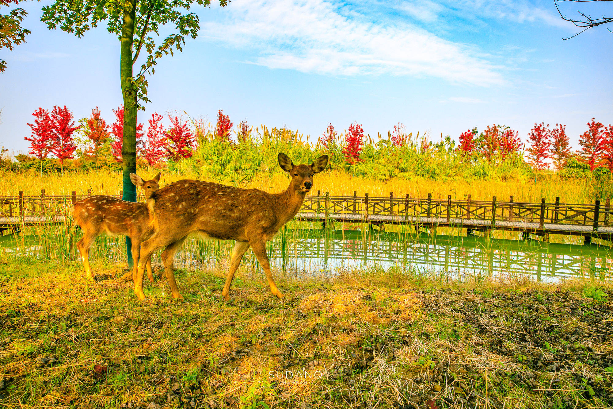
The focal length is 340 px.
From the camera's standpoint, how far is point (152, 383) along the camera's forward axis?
2441 millimetres

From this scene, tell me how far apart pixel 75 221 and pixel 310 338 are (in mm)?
4752

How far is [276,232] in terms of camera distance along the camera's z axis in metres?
4.45

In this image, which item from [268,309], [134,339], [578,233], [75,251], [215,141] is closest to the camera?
[134,339]

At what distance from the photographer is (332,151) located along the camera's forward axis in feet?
88.8

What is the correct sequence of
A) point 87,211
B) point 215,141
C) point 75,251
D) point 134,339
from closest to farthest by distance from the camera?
point 134,339, point 87,211, point 75,251, point 215,141

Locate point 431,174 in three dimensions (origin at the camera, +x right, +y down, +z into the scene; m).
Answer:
(8.71, -2.10, 23.80)

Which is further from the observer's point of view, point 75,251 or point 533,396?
point 75,251

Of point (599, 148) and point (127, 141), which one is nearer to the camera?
point (127, 141)

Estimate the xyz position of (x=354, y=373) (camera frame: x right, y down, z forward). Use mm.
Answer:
(362, 1266, 2551)

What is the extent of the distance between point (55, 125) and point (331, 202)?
21798 mm

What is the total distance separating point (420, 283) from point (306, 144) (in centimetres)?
1837

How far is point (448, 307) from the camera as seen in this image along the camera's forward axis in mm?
3857

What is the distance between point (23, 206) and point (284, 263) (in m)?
9.30

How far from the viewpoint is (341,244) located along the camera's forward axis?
11867 mm

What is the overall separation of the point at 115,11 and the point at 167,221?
311 centimetres

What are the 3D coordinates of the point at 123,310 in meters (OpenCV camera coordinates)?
(-2.00, 1.16, 3.72)

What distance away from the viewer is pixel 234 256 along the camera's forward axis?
4.46m

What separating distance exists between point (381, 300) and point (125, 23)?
18.6 ft

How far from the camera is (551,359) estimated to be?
2711mm

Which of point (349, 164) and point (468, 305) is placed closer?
point (468, 305)

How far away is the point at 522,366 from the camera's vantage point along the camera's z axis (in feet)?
8.48

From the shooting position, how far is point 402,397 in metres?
2.26
